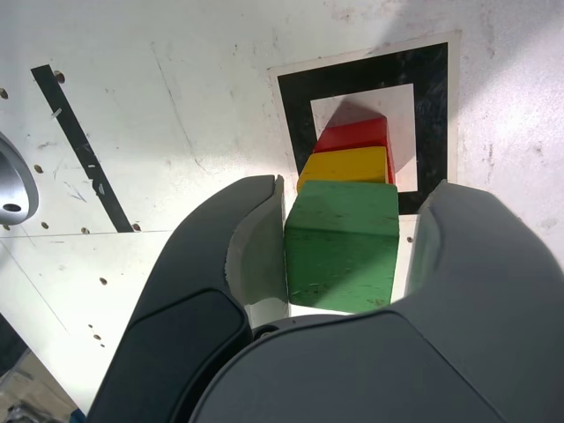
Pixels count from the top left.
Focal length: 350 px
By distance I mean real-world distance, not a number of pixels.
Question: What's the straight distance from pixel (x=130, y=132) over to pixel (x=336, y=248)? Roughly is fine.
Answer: About 22 cm

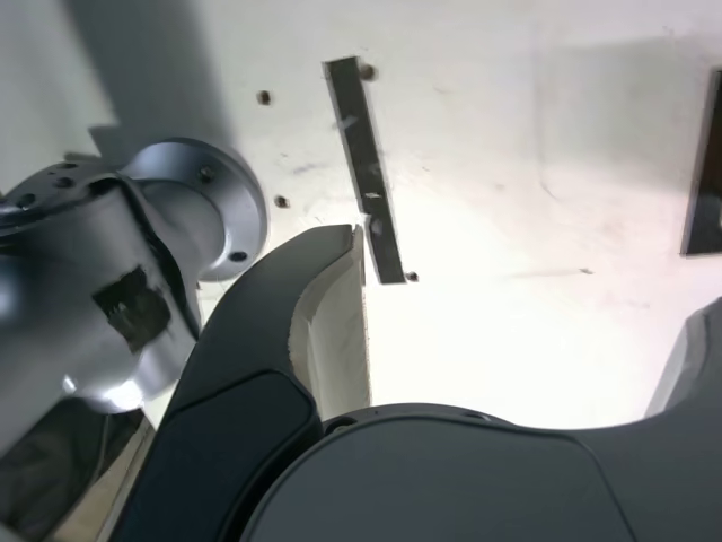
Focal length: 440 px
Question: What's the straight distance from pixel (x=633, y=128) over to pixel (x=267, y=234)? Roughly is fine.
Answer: About 23 cm

